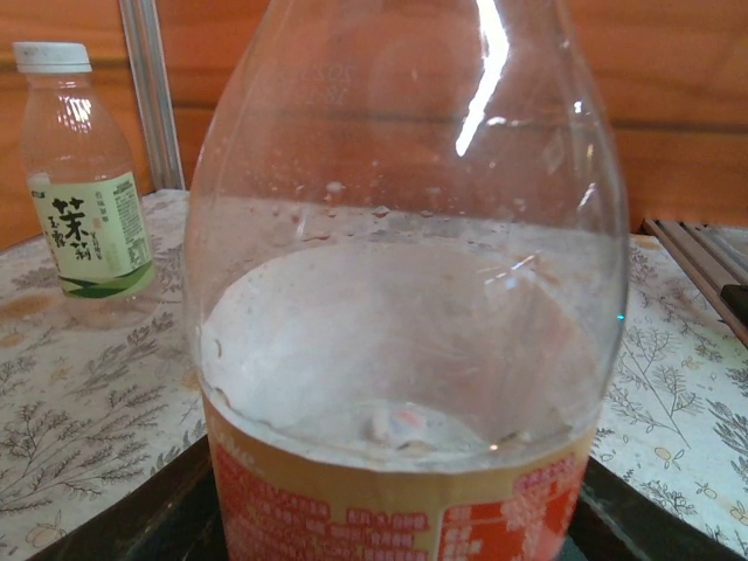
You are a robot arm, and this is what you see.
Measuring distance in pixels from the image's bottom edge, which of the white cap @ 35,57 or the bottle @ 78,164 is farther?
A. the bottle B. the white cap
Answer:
B.
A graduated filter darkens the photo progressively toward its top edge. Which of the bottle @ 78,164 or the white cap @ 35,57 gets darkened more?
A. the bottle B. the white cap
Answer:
B.
